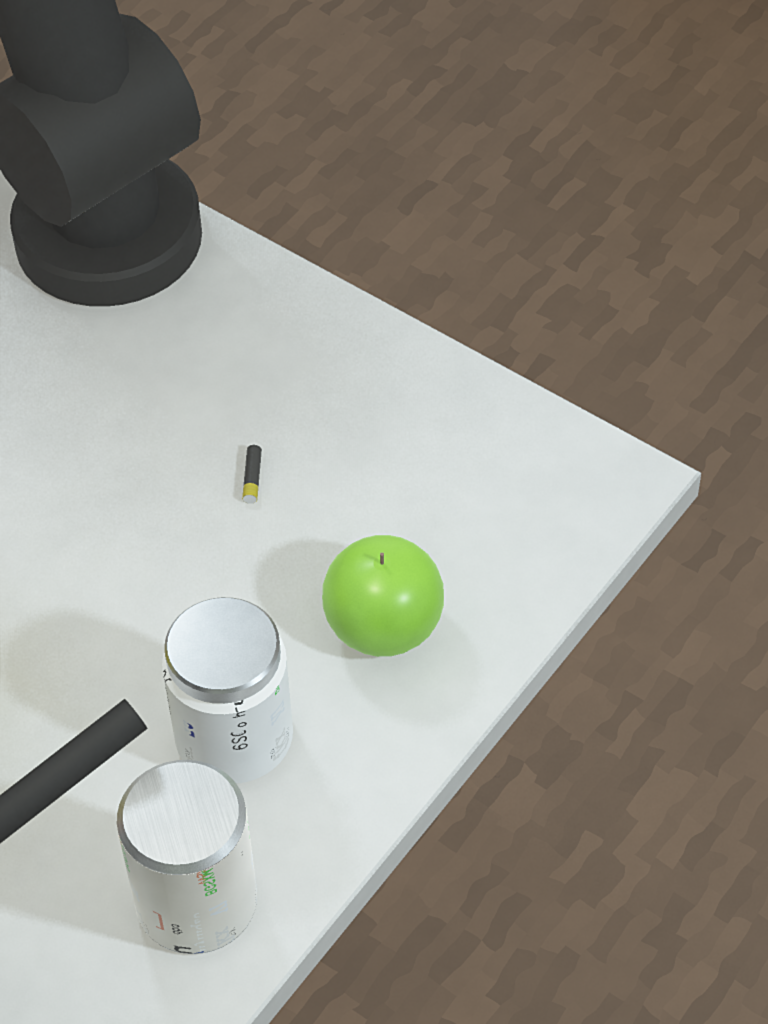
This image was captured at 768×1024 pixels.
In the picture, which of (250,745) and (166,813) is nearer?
(166,813)

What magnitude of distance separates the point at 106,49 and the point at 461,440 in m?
0.36

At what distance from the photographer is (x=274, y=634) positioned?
1.36m

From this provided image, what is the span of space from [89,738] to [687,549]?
3.578 ft

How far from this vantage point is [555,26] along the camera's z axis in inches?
107.40

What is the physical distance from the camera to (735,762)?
83.41 inches

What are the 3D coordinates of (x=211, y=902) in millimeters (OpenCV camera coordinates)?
(-99, 225, 1306)

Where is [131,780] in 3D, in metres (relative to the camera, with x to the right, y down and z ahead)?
(-0.159, 0.169, 1.429)

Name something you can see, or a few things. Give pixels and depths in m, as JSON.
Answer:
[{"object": "can", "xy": [188, 855], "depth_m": 1.273}]

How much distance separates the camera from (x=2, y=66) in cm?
270.2

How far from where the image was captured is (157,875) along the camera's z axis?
1.28m

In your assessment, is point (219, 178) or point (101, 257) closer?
point (101, 257)

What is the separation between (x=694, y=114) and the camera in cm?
263.4

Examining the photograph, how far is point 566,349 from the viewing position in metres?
2.42

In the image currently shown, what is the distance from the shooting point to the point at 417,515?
1.55m

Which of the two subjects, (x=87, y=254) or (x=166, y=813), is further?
(x=87, y=254)

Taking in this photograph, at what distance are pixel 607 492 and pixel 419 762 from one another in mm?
250

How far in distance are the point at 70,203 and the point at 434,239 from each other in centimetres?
99.9
